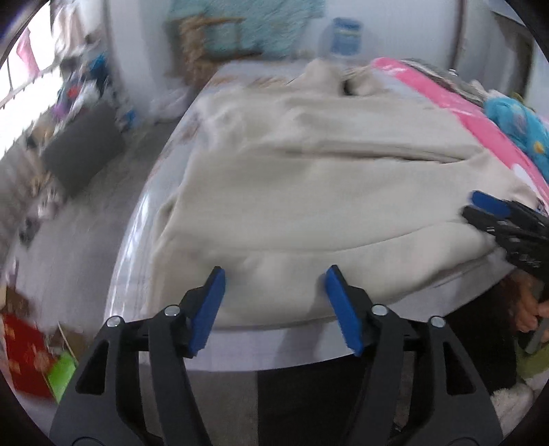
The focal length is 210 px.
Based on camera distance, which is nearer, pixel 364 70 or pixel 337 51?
pixel 364 70

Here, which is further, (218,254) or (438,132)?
(438,132)

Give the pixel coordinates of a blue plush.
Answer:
[515,120]

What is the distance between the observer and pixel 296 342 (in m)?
0.110

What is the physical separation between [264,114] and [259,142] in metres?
0.062

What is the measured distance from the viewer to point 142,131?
49.43 inches

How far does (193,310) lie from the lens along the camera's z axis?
0.074 m

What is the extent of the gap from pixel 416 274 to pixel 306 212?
93 millimetres

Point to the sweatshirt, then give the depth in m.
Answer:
(309, 192), 0.163 m

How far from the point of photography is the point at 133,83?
111.2 cm

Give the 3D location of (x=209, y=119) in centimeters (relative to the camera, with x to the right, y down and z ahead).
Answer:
(-8.5, -12.7, 23.9)

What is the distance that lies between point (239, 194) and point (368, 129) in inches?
7.44

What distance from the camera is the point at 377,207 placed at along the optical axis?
156 millimetres

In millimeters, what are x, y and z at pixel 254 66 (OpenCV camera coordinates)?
(-64, -457, 512)

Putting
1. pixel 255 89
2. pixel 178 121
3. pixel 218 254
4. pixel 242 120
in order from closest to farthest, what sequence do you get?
1. pixel 218 254
2. pixel 242 120
3. pixel 255 89
4. pixel 178 121

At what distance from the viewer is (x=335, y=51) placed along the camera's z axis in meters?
1.409

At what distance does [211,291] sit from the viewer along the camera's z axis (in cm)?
9.1

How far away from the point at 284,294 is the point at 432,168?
21.0 cm

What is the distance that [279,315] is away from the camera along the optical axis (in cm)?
11.3
